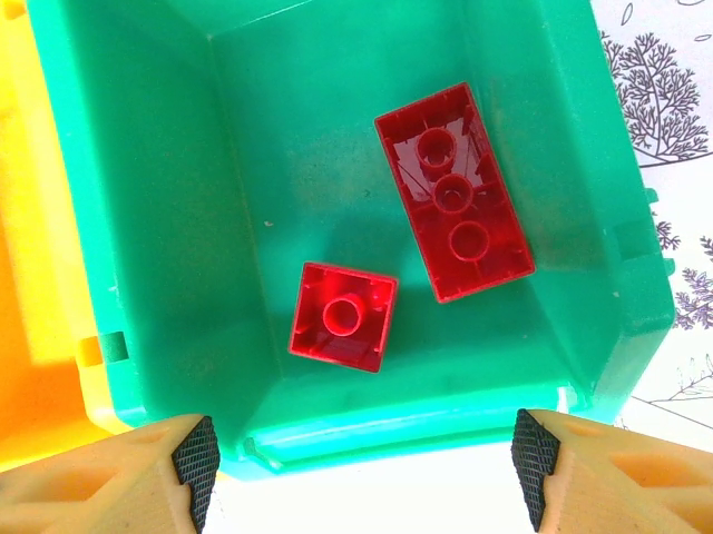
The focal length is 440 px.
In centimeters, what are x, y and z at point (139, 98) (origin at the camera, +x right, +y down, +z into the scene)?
(-6.2, -4.8, 12.2)

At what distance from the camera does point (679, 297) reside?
149 millimetres

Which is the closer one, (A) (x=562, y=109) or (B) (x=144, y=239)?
(A) (x=562, y=109)

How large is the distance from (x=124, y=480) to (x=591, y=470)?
0.229ft

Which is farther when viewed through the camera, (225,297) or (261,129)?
(261,129)

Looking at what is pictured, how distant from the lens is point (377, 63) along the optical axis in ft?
0.538

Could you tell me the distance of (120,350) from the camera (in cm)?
10.1

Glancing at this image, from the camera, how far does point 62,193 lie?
0.105 m

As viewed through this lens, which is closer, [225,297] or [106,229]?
[106,229]

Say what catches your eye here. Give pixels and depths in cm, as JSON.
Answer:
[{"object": "green bin", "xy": [146, 223], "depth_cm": 11.3}]

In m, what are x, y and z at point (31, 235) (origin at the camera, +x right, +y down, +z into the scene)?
(-0.150, -0.014, 0.196)

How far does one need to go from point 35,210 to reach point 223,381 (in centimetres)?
13.6

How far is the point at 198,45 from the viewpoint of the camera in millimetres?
165

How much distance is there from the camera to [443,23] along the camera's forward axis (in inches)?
6.25

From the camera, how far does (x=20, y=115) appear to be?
0.640 ft

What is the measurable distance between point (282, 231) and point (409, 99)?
70mm

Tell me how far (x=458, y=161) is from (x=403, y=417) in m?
0.082

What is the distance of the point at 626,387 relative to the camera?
0.104 m
